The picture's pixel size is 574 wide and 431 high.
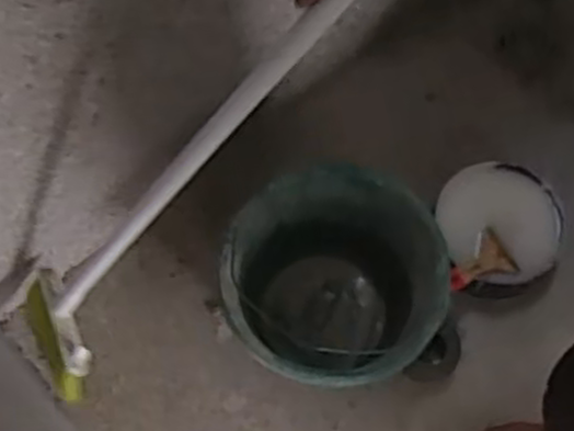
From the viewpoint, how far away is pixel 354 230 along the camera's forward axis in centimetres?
114.1

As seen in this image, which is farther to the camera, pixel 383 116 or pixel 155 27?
pixel 383 116

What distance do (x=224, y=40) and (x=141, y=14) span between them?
15.3cm

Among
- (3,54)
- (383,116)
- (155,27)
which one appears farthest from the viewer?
(383,116)

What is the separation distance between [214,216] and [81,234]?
7.18 inches

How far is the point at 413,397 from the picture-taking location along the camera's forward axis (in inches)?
44.45

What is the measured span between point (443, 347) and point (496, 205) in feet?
0.66

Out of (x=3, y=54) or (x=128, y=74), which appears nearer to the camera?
(x=3, y=54)

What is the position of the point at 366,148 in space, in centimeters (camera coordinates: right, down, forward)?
(11.6, -9.6, 124.2)

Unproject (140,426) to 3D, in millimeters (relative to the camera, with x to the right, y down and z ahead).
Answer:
(-191, 276, 1114)

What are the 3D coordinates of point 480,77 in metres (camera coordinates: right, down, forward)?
(0.285, -0.202, 1.261)

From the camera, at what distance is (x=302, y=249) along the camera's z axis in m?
1.16

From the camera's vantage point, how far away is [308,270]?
1.16m

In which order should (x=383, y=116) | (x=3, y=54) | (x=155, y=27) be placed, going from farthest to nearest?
(x=383, y=116) → (x=155, y=27) → (x=3, y=54)

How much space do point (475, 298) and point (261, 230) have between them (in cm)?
32.6

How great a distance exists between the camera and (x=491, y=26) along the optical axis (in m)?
1.32

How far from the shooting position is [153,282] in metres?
1.18

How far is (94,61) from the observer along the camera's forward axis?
0.87 meters

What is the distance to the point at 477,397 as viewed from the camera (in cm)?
113.4

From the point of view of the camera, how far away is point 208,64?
3.369ft

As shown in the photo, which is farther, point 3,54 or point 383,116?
point 383,116

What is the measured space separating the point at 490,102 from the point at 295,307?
0.42 m

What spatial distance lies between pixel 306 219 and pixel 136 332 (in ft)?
0.91
